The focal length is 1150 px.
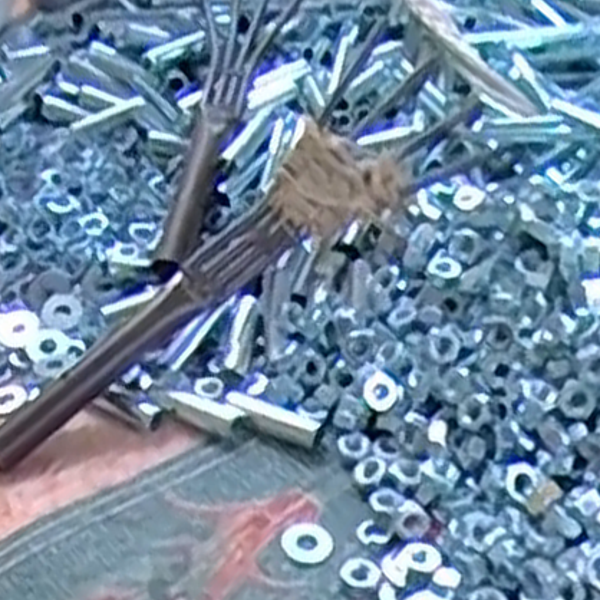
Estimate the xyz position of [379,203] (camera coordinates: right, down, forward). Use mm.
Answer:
(36, -44, 521)

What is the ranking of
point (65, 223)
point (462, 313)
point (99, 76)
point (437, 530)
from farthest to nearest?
point (99, 76) → point (65, 223) → point (462, 313) → point (437, 530)

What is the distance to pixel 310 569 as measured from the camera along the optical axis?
0.422m

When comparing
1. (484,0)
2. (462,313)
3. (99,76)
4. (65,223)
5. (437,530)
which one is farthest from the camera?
(484,0)

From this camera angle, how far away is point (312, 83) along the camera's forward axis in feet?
2.062

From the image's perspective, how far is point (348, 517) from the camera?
0.442m

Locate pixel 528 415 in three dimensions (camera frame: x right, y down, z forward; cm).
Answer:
(8.6, 4.3, 43.8)

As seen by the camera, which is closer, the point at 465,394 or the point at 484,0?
the point at 465,394

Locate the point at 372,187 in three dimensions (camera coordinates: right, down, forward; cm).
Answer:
(3.3, -5.1, 51.8)

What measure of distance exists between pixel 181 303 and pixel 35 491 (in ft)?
0.326

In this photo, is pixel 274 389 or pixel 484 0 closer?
pixel 274 389

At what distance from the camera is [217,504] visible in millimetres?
444

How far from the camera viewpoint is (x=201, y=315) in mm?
498

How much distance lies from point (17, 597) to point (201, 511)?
0.076m

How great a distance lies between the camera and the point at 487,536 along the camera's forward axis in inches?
16.47

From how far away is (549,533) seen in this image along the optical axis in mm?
412

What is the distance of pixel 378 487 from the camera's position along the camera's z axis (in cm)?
44.8

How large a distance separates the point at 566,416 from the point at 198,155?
0.237m

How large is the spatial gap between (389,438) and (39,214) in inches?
8.33

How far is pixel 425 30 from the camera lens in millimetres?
666

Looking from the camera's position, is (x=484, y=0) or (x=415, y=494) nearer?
(x=415, y=494)

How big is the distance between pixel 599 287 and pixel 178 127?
0.256 meters

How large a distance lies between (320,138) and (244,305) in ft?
0.271
